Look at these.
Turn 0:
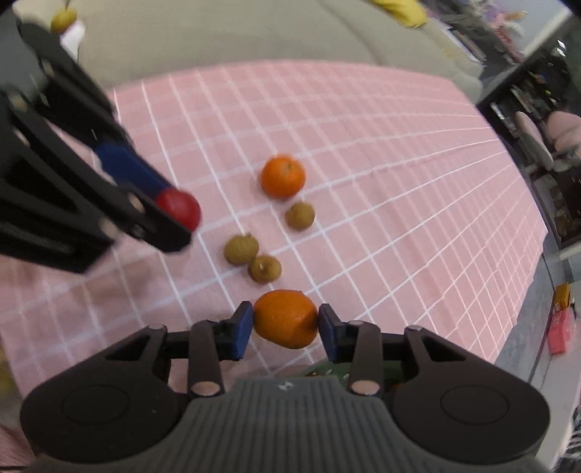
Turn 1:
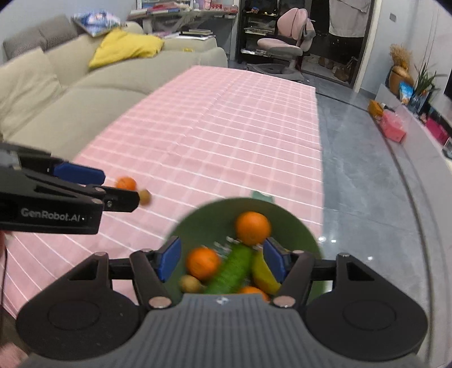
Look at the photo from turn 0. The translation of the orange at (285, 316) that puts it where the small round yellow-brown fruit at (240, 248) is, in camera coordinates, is 0.037 m left, 0.035 m up and 0.076 m forward.
